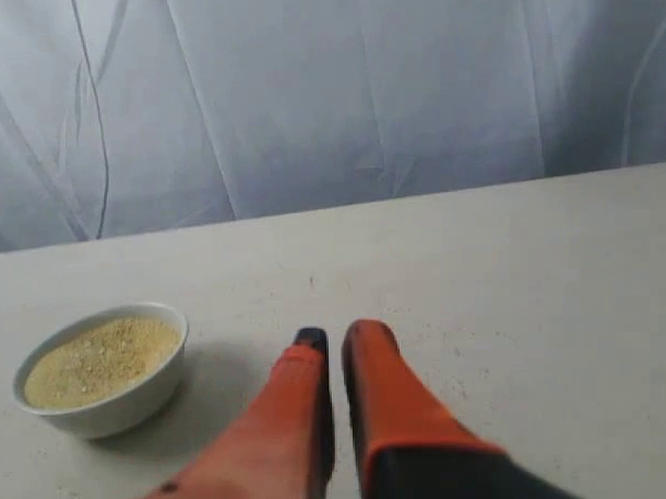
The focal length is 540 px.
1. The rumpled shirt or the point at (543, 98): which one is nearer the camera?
not in this picture
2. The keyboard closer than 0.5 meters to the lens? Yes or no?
no keyboard visible
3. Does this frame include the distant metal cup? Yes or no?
no
4. Distance from camera: which is greater, the point at (586, 285) or the bowl?
the point at (586, 285)
